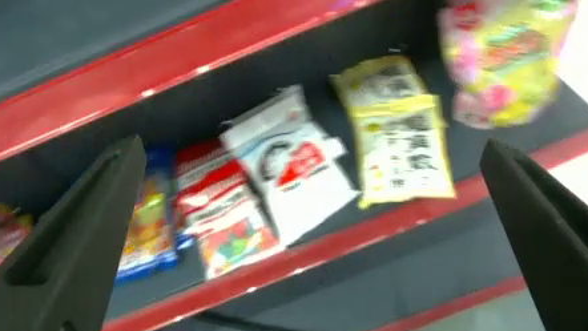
Which is nearer to the camera, would you say: pixel <433, 326> or pixel <272, 189>? Return JSON.
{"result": "pixel <272, 189>"}
Along the viewing direction, how far away is pixel <383, 93> (inches)? Round it. Return JSON.
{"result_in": 30}
Could you estimate how much farther pixel <471, 186> is from the camera than pixel <112, 61> (inches)? Round it. Return JSON.
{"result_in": 13}
Are the camera and pixel <265, 170> separated by more than 20 inches? Return JSON.
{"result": true}
